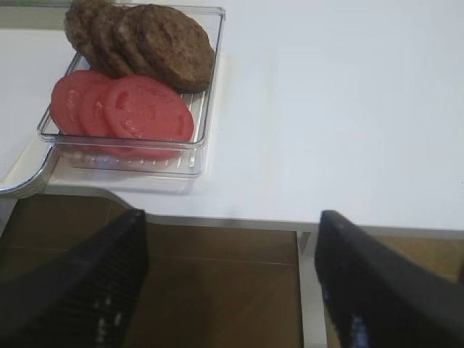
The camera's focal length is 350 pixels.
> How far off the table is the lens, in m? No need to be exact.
~0.26 metres.
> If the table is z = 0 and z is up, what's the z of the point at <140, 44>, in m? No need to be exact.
~0.06 metres.
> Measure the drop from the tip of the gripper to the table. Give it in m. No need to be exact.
~0.15 metres.
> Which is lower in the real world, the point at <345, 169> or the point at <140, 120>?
The point at <345, 169>.
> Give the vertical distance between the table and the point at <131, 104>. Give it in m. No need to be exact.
~0.04 metres.
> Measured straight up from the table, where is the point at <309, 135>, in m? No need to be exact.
~0.00 metres.
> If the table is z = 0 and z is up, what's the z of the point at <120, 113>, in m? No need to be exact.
~0.04 metres.
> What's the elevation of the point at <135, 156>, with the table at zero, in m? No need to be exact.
~0.02 metres.
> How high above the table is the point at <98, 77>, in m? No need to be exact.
~0.04 metres.
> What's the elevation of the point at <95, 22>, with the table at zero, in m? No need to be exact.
~0.06 metres.
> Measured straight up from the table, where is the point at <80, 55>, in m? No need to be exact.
~0.05 metres.
